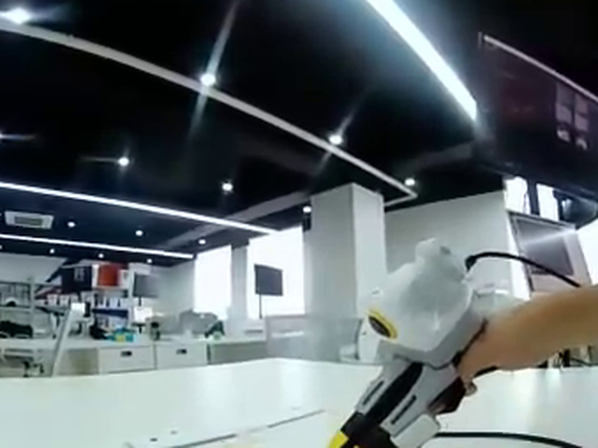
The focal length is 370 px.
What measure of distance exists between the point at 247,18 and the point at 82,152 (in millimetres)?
2681

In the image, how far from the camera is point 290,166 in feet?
15.018

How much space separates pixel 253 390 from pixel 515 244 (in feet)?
2.257

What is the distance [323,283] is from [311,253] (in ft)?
1.554

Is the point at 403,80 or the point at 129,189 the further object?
the point at 129,189

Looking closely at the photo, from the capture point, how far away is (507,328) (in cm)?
22.8

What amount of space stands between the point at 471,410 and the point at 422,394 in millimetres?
269

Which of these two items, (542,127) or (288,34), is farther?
(288,34)

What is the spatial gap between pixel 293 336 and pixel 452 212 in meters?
3.386

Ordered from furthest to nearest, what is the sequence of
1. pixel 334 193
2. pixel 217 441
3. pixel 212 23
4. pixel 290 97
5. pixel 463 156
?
pixel 334 193 > pixel 463 156 > pixel 290 97 > pixel 212 23 > pixel 217 441

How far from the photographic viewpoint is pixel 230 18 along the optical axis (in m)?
2.359

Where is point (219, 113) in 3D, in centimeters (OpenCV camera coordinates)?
(-80.3, -109.5, 352.7)

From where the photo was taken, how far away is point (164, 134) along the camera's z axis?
12.391 ft

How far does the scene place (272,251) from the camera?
20.023 ft

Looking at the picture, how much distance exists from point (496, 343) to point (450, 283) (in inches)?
2.24

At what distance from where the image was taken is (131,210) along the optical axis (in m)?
5.584

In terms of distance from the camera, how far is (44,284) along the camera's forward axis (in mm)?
5488

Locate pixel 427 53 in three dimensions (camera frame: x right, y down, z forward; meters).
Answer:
(0.768, -1.129, 2.129)

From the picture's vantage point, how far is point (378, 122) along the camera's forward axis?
3.595 metres

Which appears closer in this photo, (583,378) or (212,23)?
(583,378)

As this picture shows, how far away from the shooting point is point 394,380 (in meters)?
0.266

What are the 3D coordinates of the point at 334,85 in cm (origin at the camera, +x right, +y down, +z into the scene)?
(26.6, -121.4, 309.2)

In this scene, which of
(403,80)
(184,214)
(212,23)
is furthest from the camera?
(184,214)
